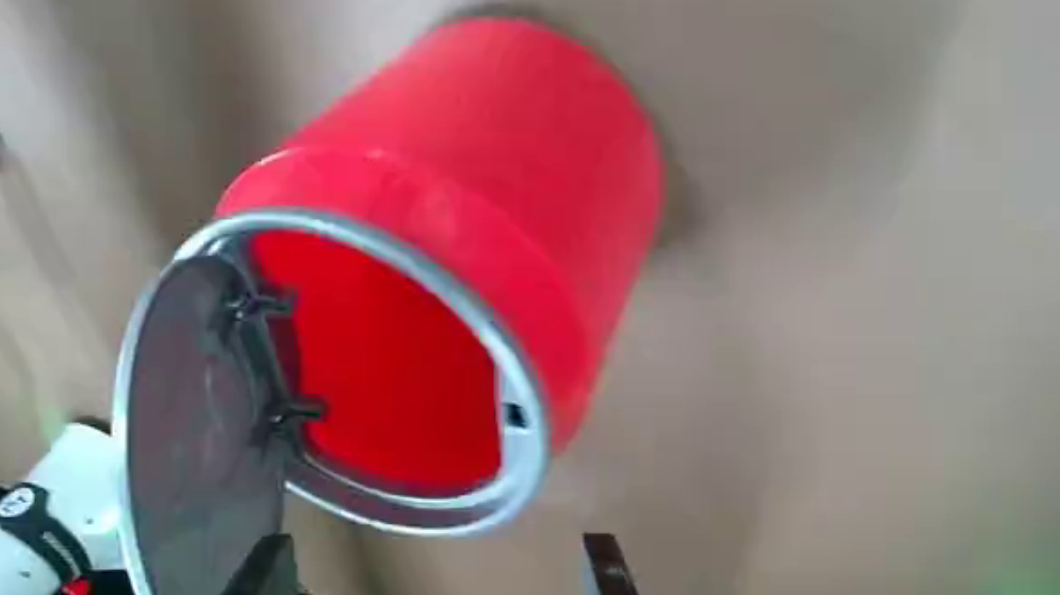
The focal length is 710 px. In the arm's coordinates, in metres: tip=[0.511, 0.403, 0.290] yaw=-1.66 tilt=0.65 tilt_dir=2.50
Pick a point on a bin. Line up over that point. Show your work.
Bin: pixel (445, 260)
Going straight down, the gripper lands at: (670, 95)
Error right in the image ≈ -0.041 m
Error up in the image ≈ 0.009 m (measured parallel to the ground, though from here the point appears below the landing spot)
Image right, in the arm's axes = (cos(yaw), sin(yaw)) = (cos(-1.66), sin(-1.66)) = (-0.089, -0.996)
Image up, in the arm's axes = (-sin(yaw), cos(yaw)) = (0.996, -0.089)
Move = error right × image right + error up × image up = -0.041 × (-0.089, -0.996) + 0.009 × (0.996, -0.089) = (0.013, 0.040) m
Target = tip + move = (0.511, 0.403) + (0.013, 0.040) = (0.524, 0.443) m
Length of the move = √(0.013² + 0.040²) = 0.042 m
Lined up to begin with (within 0.02 m)? 0.042 ≥ 0.02, so no
